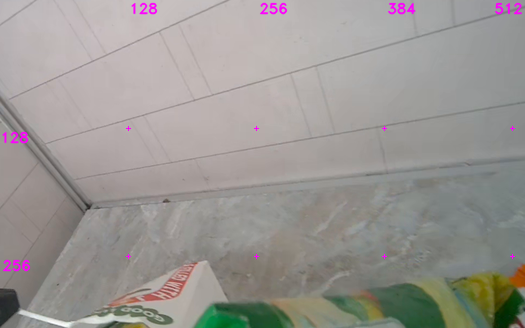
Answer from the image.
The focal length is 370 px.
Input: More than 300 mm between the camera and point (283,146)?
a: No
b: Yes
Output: b
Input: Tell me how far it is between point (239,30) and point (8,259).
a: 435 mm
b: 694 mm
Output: b
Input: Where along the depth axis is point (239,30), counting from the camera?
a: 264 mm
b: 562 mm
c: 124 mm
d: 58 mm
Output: b
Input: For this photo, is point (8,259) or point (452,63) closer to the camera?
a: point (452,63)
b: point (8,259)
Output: a
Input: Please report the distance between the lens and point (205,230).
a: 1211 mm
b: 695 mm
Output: b
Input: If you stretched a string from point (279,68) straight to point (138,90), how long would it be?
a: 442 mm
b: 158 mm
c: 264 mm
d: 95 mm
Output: c
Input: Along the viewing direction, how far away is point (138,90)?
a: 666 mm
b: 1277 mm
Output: a
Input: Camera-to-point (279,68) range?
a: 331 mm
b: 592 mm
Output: b
